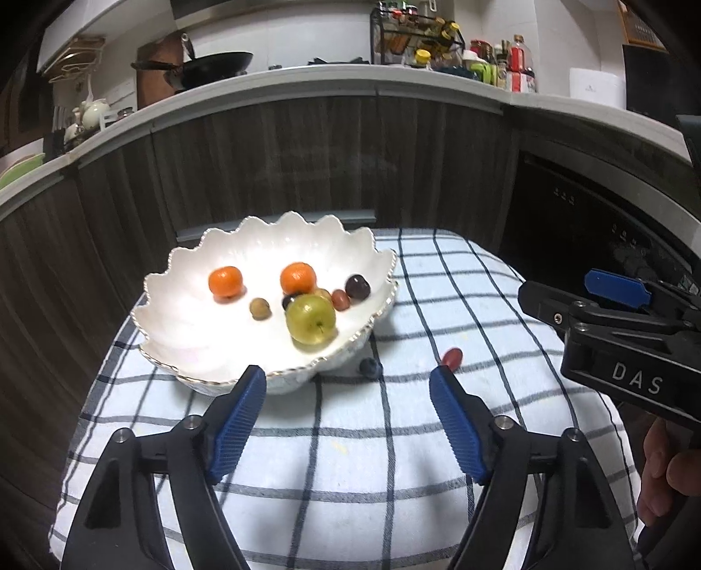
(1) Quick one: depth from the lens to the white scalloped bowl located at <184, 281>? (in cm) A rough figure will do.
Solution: 30 centimeters
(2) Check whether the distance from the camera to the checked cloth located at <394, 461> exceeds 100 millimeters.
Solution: Yes
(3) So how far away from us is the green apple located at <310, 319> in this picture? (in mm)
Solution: 238 millimeters
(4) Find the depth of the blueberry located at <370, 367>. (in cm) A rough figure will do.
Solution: 23 centimeters
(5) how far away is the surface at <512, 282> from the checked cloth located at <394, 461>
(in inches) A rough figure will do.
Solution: 12 inches
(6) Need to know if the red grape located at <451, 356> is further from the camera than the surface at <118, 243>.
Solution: No
